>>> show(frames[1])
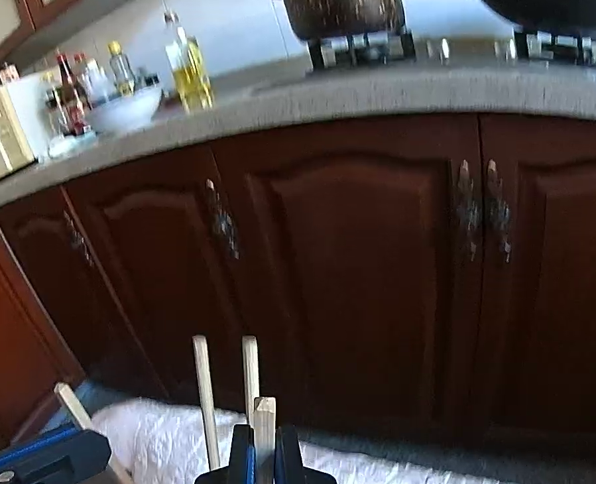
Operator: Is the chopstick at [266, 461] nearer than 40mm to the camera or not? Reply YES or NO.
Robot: NO.
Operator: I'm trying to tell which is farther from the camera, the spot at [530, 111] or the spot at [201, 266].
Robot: The spot at [201, 266].
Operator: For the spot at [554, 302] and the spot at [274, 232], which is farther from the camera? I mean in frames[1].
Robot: The spot at [274, 232].
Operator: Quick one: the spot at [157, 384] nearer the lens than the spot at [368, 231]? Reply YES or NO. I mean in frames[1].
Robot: NO.
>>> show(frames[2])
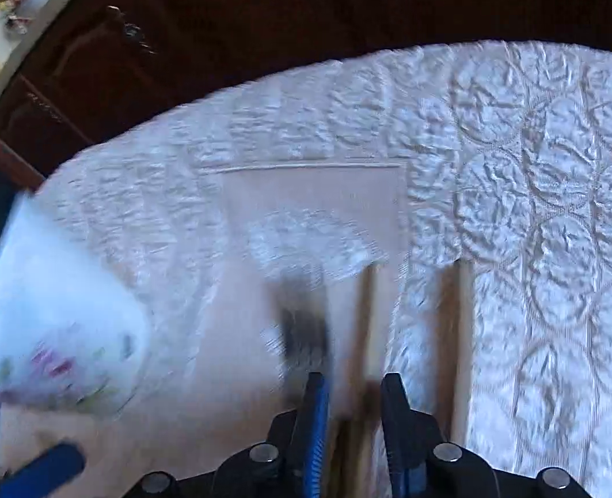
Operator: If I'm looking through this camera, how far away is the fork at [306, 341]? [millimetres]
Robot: 145mm.
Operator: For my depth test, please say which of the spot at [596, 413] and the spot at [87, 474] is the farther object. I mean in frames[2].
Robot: The spot at [87, 474].
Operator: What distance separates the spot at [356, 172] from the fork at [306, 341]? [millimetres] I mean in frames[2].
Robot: 75mm.
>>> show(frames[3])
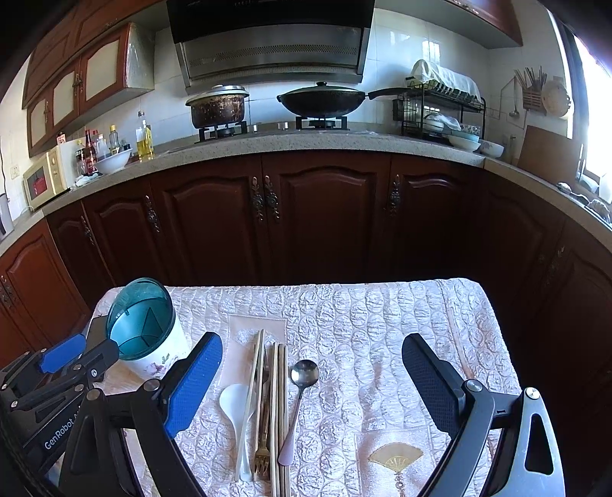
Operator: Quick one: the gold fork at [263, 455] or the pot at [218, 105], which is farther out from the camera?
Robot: The pot.
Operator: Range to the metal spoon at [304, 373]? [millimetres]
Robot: 323mm.
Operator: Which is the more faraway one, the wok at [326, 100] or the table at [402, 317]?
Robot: The wok.
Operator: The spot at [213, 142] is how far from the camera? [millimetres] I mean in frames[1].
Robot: 626mm.
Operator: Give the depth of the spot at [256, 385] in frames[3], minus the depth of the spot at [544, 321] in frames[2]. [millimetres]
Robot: 197mm.
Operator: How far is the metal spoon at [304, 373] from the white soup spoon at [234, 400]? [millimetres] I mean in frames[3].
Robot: 110mm.
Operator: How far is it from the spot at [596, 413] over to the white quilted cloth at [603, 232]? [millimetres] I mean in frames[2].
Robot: 67mm.
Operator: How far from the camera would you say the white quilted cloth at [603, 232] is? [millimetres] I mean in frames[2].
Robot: 99mm.
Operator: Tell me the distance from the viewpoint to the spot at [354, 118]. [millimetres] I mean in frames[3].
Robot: 1028mm.
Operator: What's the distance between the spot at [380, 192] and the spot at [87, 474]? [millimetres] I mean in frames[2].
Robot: 246mm.
